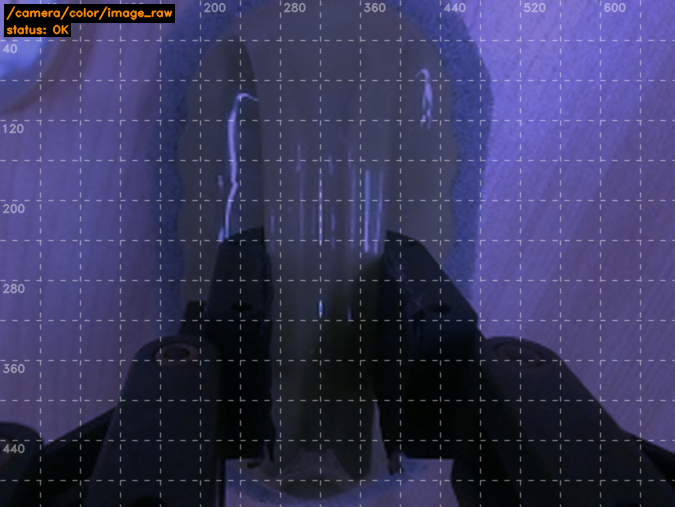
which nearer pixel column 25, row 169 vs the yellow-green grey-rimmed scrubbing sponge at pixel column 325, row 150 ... the yellow-green grey-rimmed scrubbing sponge at pixel column 325, row 150
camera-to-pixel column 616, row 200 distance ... 6.7 inches
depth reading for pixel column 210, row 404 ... 2.4 inches
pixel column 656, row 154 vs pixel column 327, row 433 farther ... pixel column 656, row 154
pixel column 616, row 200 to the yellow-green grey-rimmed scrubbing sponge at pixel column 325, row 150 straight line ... 4.5 inches
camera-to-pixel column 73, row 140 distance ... 6.1 inches
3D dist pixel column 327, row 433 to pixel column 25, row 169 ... 5.2 inches
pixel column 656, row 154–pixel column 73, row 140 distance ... 7.0 inches
